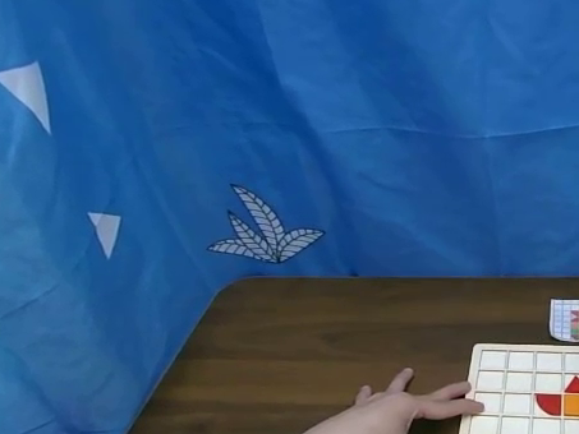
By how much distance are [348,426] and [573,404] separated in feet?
0.716

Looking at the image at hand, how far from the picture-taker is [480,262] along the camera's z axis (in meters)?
0.677

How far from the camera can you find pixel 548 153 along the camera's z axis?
0.554 meters

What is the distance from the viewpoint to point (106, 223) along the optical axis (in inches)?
23.77

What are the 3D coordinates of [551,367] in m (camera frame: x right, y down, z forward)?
(0.254, 0.167, 0.540)

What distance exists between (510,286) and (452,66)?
0.977ft

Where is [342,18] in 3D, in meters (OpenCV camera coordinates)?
(0.047, -0.187, 0.540)

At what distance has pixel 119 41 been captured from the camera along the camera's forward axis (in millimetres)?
630

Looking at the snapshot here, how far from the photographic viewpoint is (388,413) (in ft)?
1.573

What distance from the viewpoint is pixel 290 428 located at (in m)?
0.582

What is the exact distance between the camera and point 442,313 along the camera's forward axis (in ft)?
2.140

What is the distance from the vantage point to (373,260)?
0.736 meters

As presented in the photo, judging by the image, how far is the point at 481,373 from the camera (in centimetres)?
56.0

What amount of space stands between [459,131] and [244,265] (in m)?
0.367

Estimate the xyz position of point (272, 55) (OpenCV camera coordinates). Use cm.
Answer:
(-1.1, -16.2, 59.6)
